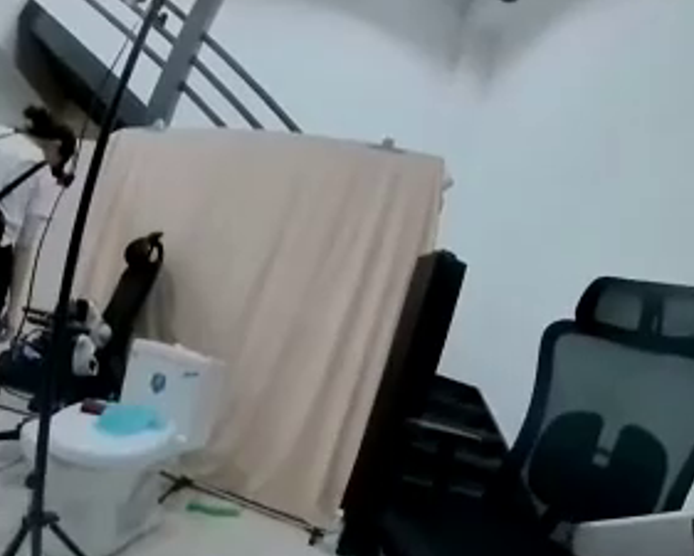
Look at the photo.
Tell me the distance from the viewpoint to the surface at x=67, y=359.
About 1.22 m
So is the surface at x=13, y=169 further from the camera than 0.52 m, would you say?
Yes
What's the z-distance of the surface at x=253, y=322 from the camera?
About 1.76 m
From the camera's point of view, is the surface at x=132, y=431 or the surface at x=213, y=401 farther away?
The surface at x=213, y=401
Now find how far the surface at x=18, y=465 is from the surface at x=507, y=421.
About 3.31 m
